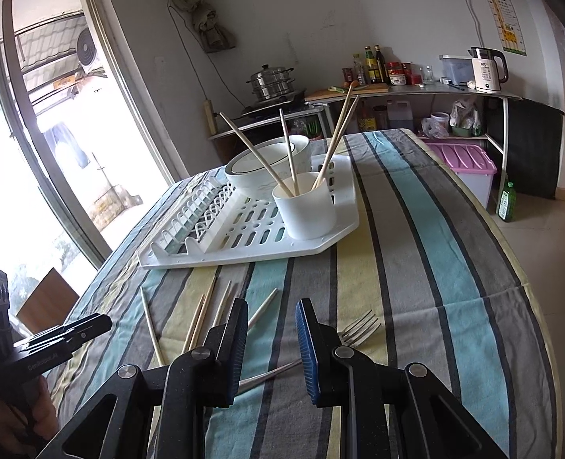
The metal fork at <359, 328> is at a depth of 19.6cm.
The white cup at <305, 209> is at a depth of 27.3cm.
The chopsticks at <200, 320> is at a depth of 25.2cm.
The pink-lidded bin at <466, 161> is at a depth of 102.1cm.
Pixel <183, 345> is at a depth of 22.9cm.
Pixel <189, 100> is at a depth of 124.9cm.
